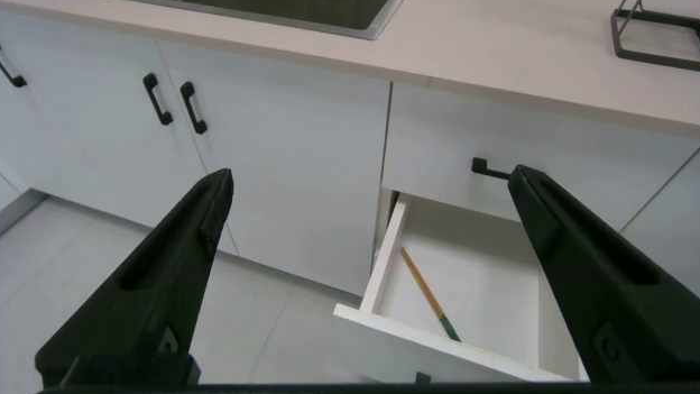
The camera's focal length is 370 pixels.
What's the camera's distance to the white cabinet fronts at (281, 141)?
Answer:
65.6 centimetres.
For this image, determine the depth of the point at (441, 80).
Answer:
46.6 centimetres.
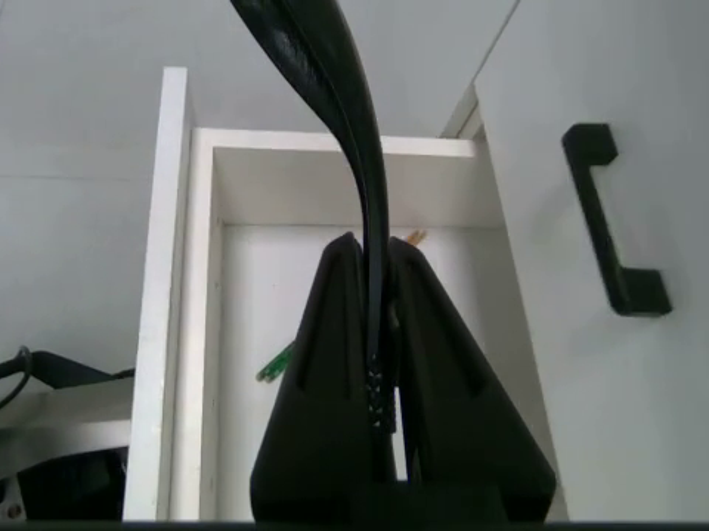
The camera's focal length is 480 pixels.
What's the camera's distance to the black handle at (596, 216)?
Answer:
24.9 centimetres.
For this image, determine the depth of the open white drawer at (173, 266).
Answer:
32.0 centimetres.
